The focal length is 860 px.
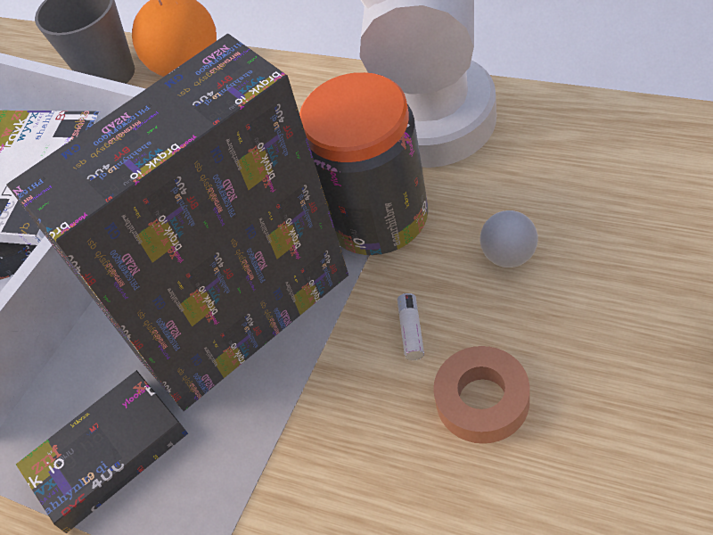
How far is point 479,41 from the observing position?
1.977 m

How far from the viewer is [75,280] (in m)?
0.676

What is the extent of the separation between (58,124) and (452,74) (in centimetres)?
34.0

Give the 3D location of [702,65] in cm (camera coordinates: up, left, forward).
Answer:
(42.8, -73.4, 181.8)

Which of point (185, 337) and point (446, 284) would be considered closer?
point (185, 337)

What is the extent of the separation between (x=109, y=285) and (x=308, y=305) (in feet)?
0.621

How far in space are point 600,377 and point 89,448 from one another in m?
0.358

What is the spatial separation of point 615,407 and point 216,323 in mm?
277

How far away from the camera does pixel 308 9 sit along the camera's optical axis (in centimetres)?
215.0

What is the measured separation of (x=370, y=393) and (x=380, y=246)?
0.118 metres

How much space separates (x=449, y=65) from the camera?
0.639 meters

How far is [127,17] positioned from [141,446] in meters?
1.894

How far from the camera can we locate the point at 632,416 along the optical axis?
1.868 feet

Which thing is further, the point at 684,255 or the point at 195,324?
the point at 684,255

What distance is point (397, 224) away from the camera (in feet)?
2.127

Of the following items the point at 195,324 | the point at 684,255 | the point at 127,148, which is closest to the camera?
the point at 127,148

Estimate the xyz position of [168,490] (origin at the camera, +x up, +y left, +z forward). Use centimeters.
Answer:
(-15.4, 13.0, 59.3)

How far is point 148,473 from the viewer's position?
60.3 cm

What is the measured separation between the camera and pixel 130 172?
478 millimetres

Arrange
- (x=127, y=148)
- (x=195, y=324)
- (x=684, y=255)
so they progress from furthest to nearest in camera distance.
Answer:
(x=684, y=255)
(x=195, y=324)
(x=127, y=148)

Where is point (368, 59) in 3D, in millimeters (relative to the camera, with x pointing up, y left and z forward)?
(156, -9, 641)

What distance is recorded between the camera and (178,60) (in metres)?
0.801

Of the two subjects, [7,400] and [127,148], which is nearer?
[127,148]
